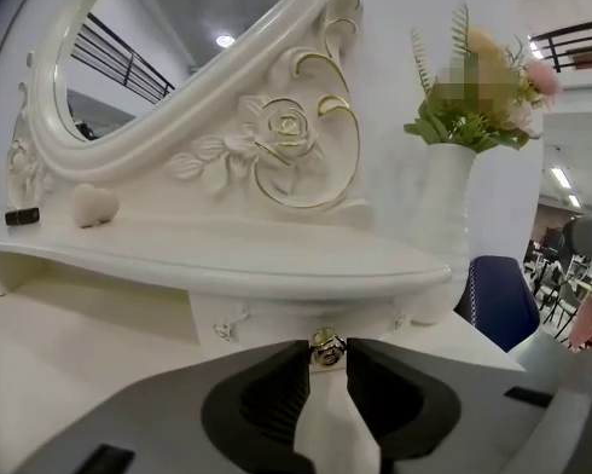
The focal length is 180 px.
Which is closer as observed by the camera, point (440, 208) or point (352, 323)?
point (352, 323)

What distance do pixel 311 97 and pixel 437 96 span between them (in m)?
0.133

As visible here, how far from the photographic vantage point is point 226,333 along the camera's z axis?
112mm

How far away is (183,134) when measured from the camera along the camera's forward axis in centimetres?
17.2

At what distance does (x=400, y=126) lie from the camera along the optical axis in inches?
8.04

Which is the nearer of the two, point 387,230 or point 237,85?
point 237,85

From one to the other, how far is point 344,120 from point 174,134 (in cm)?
18.5

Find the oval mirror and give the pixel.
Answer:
(180, 34)

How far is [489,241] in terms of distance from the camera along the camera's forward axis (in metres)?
0.290

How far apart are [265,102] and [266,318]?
204 millimetres

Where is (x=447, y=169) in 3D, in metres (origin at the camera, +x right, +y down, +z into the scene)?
(0.154, -0.073, 0.144)

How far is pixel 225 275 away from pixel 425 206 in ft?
0.646

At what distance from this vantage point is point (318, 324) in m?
0.105

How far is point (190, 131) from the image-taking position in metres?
0.173

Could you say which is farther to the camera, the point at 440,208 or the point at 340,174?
the point at 340,174

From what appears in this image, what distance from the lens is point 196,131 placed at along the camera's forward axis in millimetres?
175

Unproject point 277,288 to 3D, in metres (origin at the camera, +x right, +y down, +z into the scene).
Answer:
(-0.009, 0.023, 0.081)

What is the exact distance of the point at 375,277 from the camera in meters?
0.090
